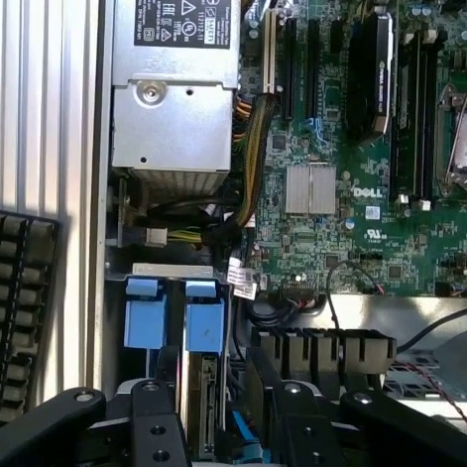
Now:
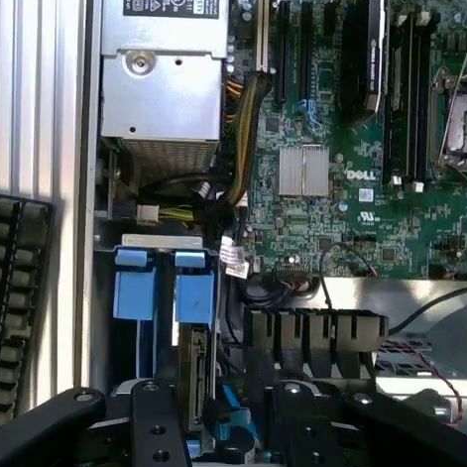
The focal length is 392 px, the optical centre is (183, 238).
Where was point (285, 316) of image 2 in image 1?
[293, 338]
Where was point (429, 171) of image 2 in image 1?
[436, 188]
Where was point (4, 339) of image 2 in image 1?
[11, 357]
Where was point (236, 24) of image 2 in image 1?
[243, 42]
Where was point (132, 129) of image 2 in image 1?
[143, 159]
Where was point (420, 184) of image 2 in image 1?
[427, 203]
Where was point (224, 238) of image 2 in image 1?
[232, 259]
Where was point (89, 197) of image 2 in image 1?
[101, 227]
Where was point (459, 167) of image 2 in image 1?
[466, 185]
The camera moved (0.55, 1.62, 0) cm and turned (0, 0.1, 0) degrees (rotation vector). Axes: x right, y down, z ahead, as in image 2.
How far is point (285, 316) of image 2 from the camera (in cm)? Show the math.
Same point in image 1: (293, 338)
Lens distortion: small
Corrected for the turn = (293, 338) rotated by (0, -0.1, 0) degrees = (292, 338)
Shift in y = 338 - 316 = 22 px
Pixels from centre = 338 - 238 = 100 px
Depth = (focal length · move down - pixels from centre · move ahead) / shift = (392 · 1.62 - 100 · 0) / 22 = (635.04 - 0) / 22 = 635.04 / 22 = 28.9 cm
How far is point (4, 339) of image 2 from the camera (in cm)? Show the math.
Same point in image 1: (11, 357)
Lens distortion: small
Corrected for the turn = (11, 357) rotated by (0, -0.1, 0) degrees = (10, 357)
Shift in y = 357 - 339 = 18 px
Pixels from centre = 357 - 238 = 119 px
Depth = (focal length · move down - pixels from centre · move ahead) / shift = (392 · 1.62 - 119 · 0) / 18 = (635.04 - 0) / 18 = 635.04 / 18 = 35.3 cm
